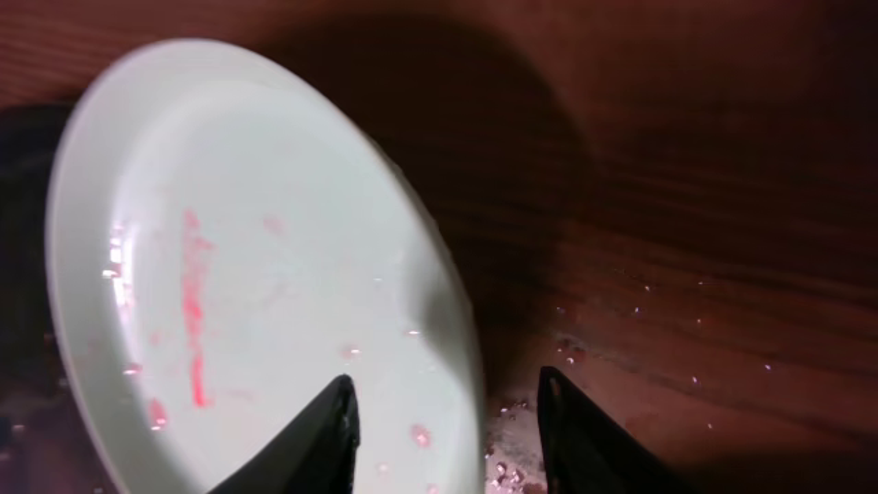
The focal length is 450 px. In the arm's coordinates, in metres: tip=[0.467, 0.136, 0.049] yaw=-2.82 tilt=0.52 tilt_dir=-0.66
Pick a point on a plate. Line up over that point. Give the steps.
Plate: at (248, 247)
Spot straight below the gripper: (487, 349)
Offset right in the picture ~ -0.084 m
Offset up in the picture ~ 0.033 m
Picture right, in the arm's axes = (cos(yaw), sin(yaw)) = (cos(-2.82), sin(-2.82)) = (-0.949, -0.316)
Picture up, in the arm's axes = (-sin(yaw), cos(yaw)) = (0.316, -0.949)
Move = offset right * picture right + offset up * picture up = -0.084 * (-0.949, -0.316) + 0.033 * (0.316, -0.949) = (0.090, -0.005) m
Target = tip + move = (0.467, 0.136) + (0.090, -0.005) = (0.557, 0.131) m
Distance to move = sqrt(0.090**2 + (-0.005)**2) = 0.090 m
Lined up to begin with (within 0.02 m)? 0.090 >= 0.02, so no
